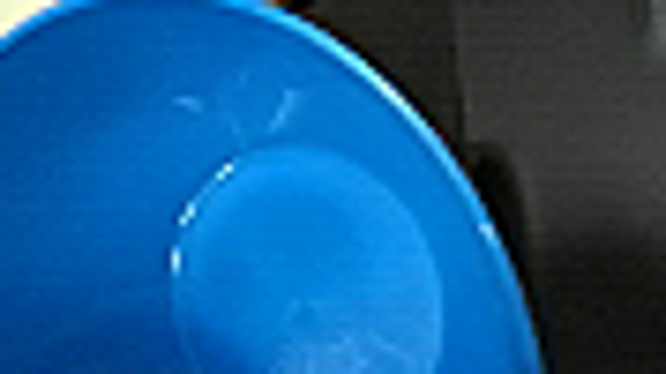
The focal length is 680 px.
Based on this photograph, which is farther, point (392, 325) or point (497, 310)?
point (392, 325)

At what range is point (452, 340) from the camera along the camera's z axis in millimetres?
166

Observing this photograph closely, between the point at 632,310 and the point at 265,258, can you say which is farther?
the point at 632,310

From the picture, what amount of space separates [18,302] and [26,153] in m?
0.041

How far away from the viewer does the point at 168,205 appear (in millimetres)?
208

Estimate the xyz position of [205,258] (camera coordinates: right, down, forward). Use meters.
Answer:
(-0.037, 0.021, 0.208)

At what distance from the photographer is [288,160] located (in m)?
0.193

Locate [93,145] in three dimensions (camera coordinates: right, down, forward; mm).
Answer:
(-64, -12, 192)

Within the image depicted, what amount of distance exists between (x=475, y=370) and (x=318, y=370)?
4.9cm

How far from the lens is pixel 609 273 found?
0.397 metres

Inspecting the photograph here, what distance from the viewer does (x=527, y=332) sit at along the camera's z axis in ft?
0.407

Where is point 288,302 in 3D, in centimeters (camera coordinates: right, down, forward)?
(-1.2, 3.2, 19.5)

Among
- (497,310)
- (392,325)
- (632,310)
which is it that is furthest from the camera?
(632,310)

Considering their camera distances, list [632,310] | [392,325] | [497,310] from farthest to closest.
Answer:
[632,310], [392,325], [497,310]

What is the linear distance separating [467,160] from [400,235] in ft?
0.980

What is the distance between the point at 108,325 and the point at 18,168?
51 millimetres

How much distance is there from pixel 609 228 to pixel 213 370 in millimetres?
283

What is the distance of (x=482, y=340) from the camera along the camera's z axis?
0.497 ft

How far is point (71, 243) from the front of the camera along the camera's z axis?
19.9cm

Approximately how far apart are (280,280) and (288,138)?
0.040 m

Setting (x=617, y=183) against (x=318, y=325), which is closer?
(x=318, y=325)

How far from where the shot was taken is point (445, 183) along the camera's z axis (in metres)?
0.146

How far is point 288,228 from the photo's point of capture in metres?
0.193
